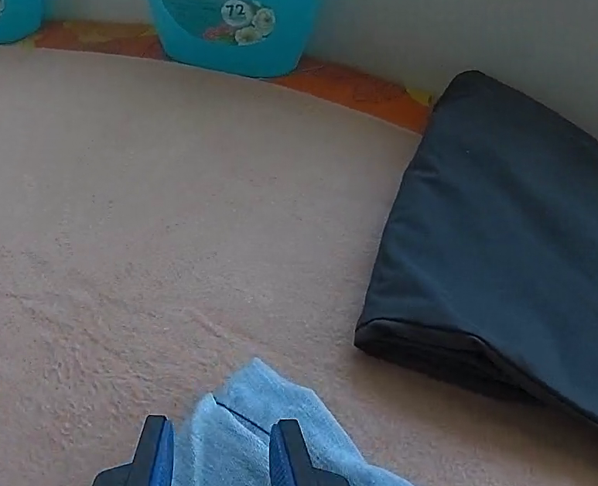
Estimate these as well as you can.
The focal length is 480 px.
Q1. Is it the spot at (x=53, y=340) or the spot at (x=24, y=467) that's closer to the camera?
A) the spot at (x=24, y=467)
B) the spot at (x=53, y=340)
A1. A

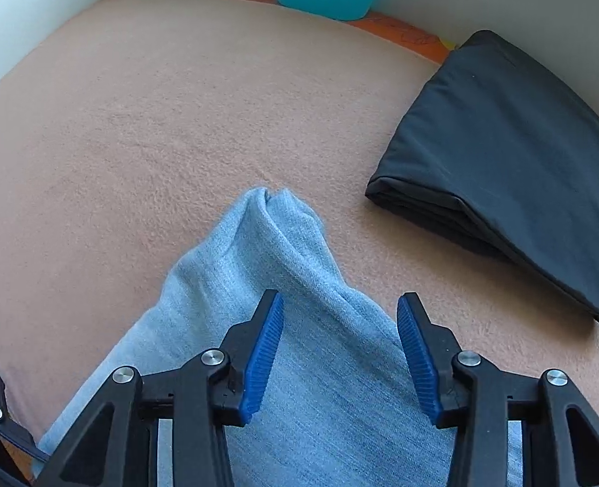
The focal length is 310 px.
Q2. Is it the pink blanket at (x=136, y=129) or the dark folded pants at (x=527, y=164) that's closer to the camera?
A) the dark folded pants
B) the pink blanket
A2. A

